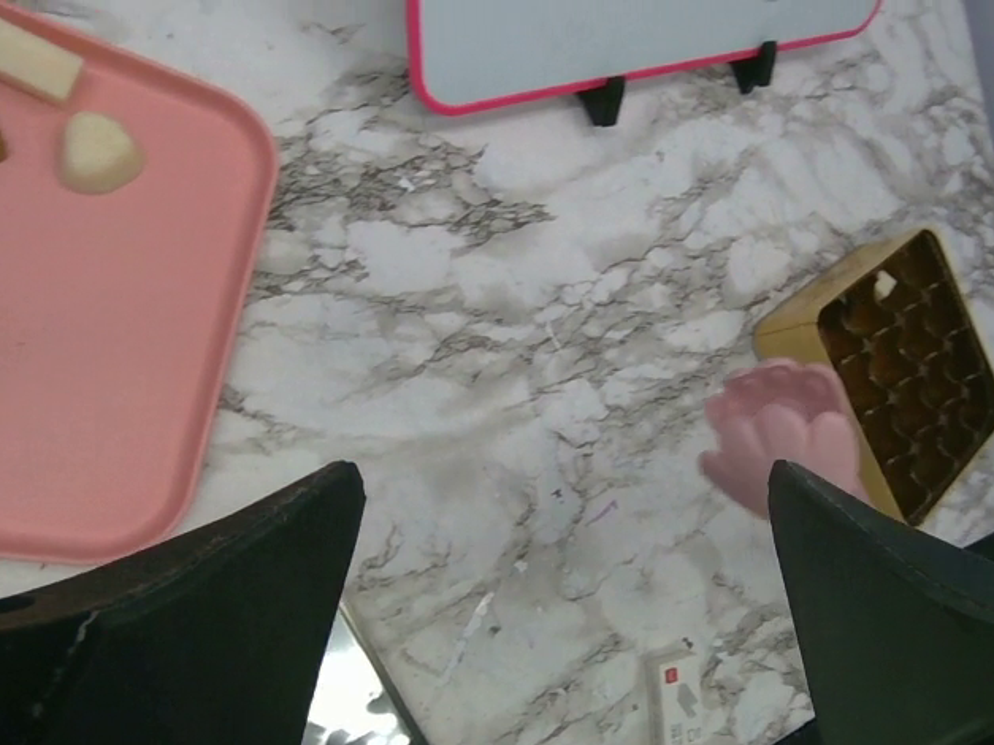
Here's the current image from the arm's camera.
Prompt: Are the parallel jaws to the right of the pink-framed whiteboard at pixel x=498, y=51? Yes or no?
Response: Yes.

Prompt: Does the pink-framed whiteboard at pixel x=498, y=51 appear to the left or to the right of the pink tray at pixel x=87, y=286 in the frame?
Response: Right.

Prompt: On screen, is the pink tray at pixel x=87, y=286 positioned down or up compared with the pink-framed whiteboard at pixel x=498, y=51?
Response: Down.

